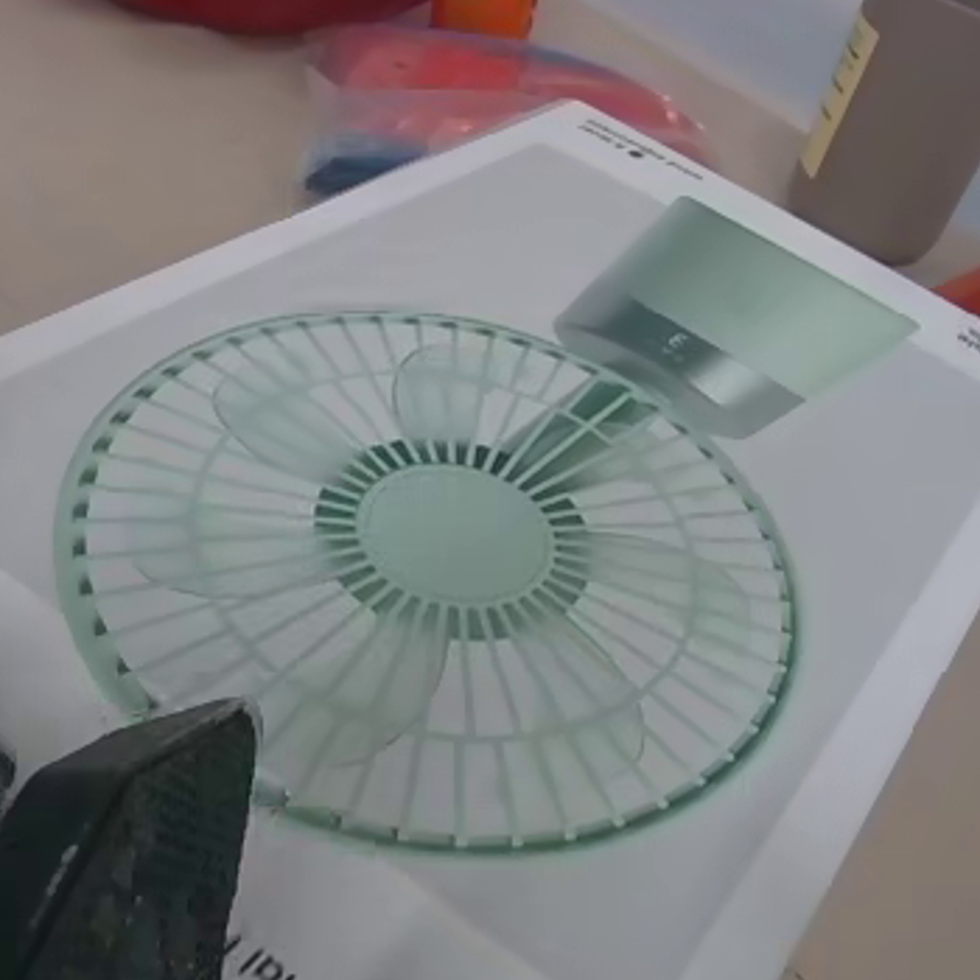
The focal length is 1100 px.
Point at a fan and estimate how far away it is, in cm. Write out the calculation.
Pixel: (494, 597)
Opposite edges: (65, 490), (787, 671)
Size in pixels = √((787 - 65)² + (671 - 490)²) = 744 px
Actual size ≈ 10.4 cm
Distance from the camera = focal length × actual size / size in pixels = 1100 × 10.4 / 744 = 15.4 cm
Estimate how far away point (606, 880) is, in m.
0.129
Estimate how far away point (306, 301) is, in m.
0.189
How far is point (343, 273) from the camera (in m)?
0.196
